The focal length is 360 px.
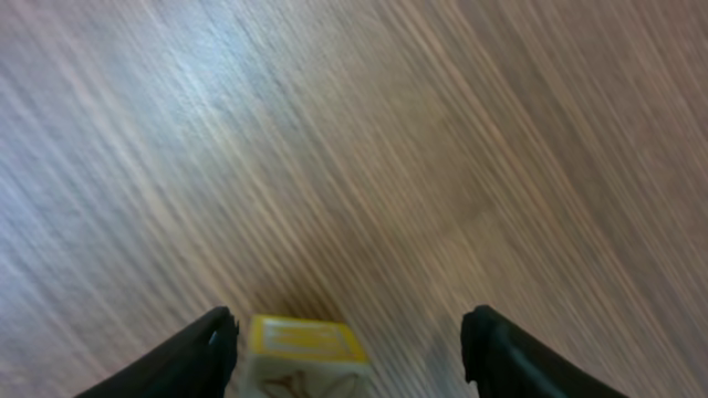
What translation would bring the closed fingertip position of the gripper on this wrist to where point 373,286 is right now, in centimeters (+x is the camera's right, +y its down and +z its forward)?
(0.7, -0.5, 2.4)

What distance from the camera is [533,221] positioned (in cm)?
13.5

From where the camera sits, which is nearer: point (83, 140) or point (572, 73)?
point (83, 140)

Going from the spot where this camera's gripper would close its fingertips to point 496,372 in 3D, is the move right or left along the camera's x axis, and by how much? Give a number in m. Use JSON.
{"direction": "right", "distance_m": 0.033}

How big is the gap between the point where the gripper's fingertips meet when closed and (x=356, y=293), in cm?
2.3

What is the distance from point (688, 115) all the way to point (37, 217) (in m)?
0.243

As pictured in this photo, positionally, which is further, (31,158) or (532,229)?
(532,229)

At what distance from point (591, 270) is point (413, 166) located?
0.279ft

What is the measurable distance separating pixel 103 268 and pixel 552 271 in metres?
0.151

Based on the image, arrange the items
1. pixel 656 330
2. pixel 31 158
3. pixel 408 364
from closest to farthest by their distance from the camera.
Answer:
1. pixel 31 158
2. pixel 408 364
3. pixel 656 330

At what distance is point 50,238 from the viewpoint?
9.8 cm

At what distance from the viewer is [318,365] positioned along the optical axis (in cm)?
8.5

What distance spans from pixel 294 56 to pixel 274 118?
2.1 cm

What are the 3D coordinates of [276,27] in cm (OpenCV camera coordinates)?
(-2.5, -5.5, 11.4)

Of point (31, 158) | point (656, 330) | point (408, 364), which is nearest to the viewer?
point (31, 158)

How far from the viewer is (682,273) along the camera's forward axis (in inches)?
5.98

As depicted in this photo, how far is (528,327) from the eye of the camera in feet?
0.438

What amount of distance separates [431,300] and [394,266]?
0.72 inches

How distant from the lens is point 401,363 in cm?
12.1

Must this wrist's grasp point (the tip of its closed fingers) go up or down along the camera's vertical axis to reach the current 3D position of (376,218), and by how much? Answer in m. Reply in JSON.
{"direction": "up", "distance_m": 0.028}

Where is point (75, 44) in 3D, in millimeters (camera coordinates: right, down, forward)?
(-79, -44, 100)

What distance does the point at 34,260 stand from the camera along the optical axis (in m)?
0.097

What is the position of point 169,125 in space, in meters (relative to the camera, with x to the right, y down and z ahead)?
(-0.055, -0.022, 0.105)

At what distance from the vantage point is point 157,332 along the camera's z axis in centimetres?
10.3

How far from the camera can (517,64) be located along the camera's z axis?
0.134 meters

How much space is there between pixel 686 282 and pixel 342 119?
0.162 metres

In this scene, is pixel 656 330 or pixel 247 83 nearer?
pixel 247 83
